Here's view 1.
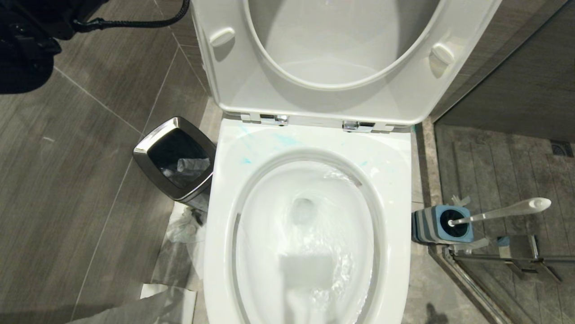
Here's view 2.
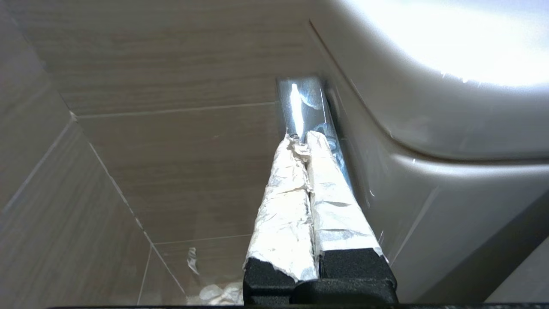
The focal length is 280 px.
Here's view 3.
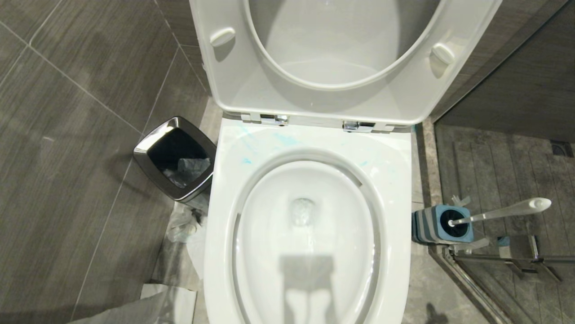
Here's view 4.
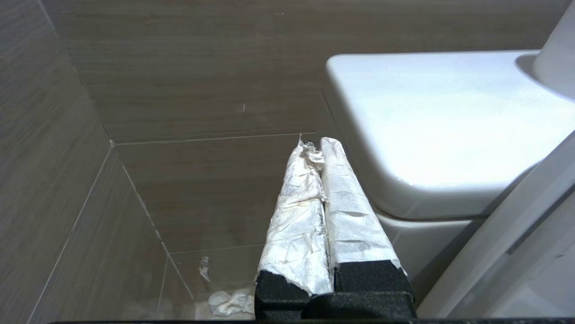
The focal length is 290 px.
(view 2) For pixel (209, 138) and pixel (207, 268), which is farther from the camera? pixel (207, 268)
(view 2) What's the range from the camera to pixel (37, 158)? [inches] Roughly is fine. approximately 12in
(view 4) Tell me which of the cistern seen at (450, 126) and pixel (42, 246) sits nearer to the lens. the cistern seen at (450, 126)
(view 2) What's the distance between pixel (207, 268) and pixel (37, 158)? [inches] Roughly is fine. approximately 21in
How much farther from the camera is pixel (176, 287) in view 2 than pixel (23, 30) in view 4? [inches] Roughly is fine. 20in
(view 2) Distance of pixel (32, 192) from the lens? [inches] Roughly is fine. approximately 12in
